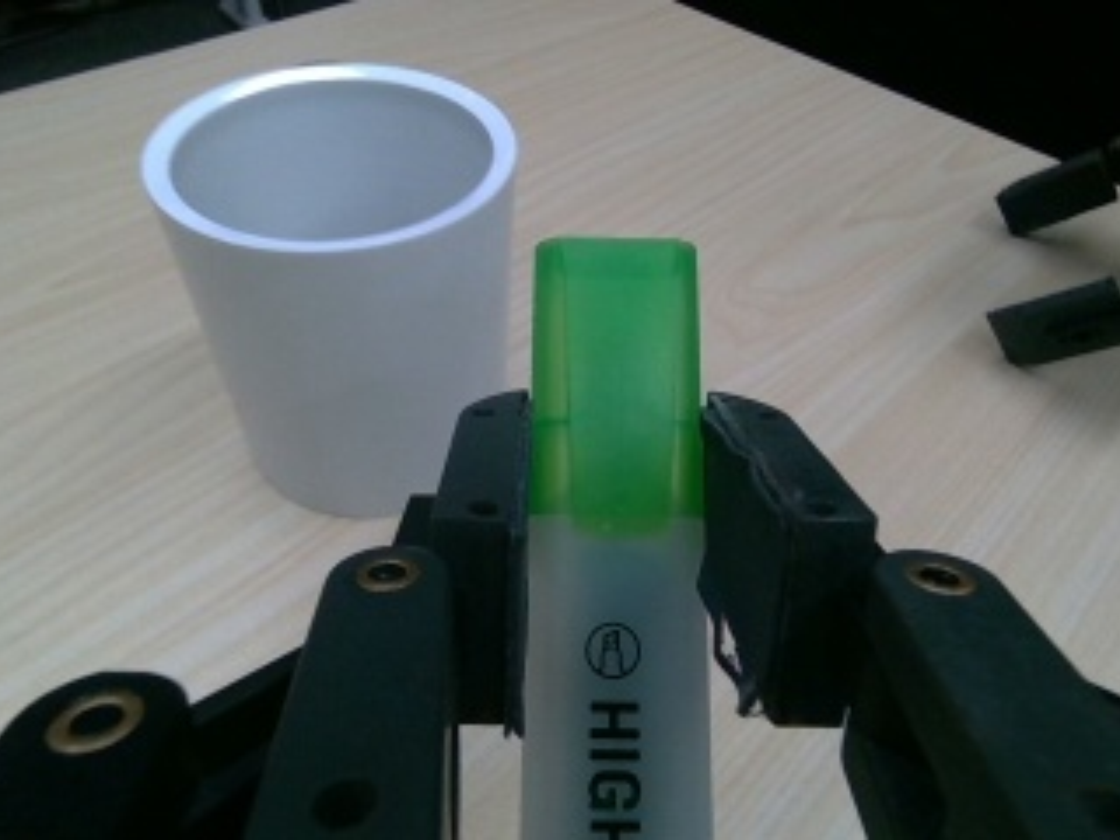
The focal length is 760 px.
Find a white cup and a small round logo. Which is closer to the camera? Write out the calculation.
White cup: at (327, 169), depth ≈ 22.3 cm
Small round logo: at (610, 645), depth ≈ 9.2 cm
Depths: 9.2 < 22.3
Closer to the camera: small round logo
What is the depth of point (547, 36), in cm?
46.6
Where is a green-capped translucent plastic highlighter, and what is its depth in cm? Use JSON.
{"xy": [617, 782], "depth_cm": 8.9}
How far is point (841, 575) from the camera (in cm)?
7.5
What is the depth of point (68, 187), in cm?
33.1
